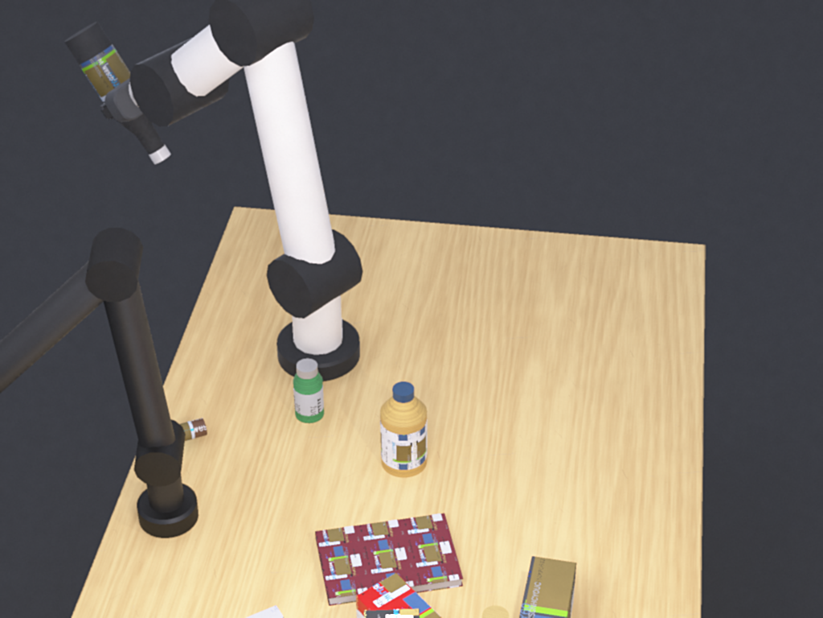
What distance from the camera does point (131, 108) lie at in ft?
8.060

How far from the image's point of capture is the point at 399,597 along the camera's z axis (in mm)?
2048

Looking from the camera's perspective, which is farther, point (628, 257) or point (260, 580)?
point (628, 257)

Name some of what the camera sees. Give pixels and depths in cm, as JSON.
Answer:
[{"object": "bottle", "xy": [403, 432], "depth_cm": 226.4}]

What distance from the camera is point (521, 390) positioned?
245.9 centimetres

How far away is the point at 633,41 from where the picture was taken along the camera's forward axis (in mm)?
4492

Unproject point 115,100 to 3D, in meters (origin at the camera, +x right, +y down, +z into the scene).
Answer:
(-0.437, -0.306, 2.445)

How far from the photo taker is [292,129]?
2271mm

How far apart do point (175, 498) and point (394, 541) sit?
0.974 feet

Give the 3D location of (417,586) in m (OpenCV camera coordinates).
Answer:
(0.008, 0.358, 2.145)

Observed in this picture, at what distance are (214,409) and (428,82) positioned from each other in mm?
2065

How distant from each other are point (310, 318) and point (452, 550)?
0.438 meters

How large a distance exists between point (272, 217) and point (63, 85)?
1713mm

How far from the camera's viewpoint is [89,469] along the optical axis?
126.15 inches

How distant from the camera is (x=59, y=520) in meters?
3.099

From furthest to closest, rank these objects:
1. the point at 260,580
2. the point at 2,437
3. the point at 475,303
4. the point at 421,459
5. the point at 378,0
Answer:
the point at 378,0, the point at 2,437, the point at 475,303, the point at 421,459, the point at 260,580

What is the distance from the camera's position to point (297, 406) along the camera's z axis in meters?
2.394

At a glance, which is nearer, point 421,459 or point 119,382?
point 421,459
